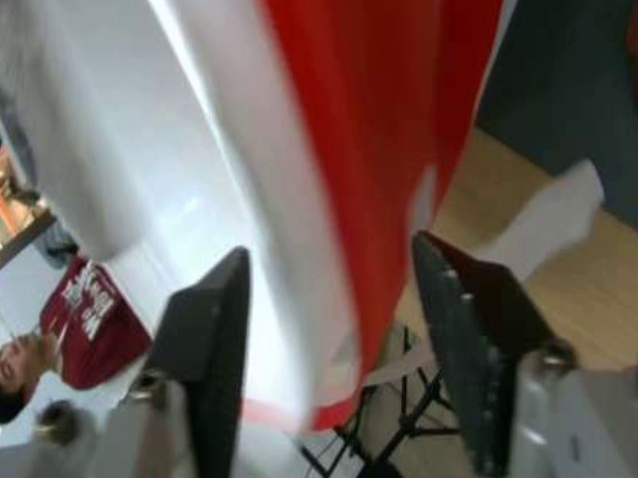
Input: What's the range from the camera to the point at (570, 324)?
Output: 46.6 centimeters
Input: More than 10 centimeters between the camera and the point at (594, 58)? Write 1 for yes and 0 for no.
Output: 1
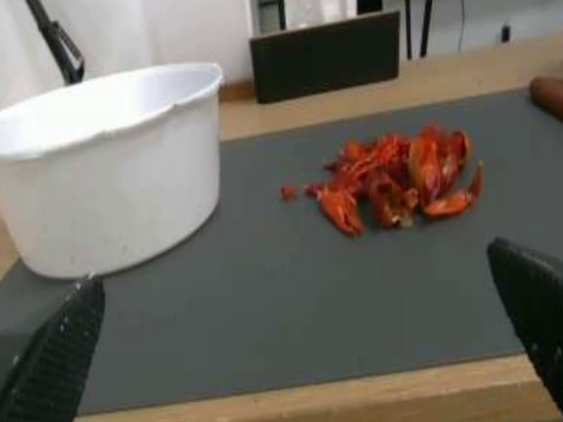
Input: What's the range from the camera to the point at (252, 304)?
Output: 30.0 centimeters
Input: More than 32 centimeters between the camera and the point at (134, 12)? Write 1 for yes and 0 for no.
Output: 1
